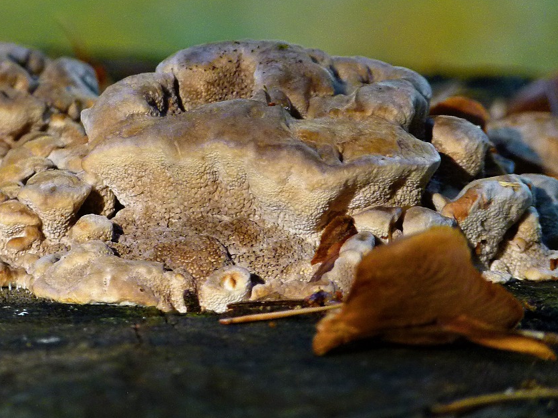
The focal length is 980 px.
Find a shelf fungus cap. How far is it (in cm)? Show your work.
Position in the image: (255, 151)
Edges: (89, 172), (422, 129)
Span in pixels = √((422 - 89)² + (172 - 129)²) = 336 px
Physical span ≈ 6.5 cm
Distance from the camera = focal length × physical span / span in pixels = 980 × 6.5 / 336 = 19.0 cm
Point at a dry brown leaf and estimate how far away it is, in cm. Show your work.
Position in the image: (422, 297)
Edges: (317, 324), (512, 295)
Span in pixels = √((512 - 317)² + (324 - 295)²) = 197 px
Physical span ≈ 3.0 cm
Distance from the camera = focal length × physical span / span in pixels = 980 × 3.0 / 197 = 14.9 cm
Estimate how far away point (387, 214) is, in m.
0.184
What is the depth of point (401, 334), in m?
0.153
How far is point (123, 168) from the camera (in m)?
0.192
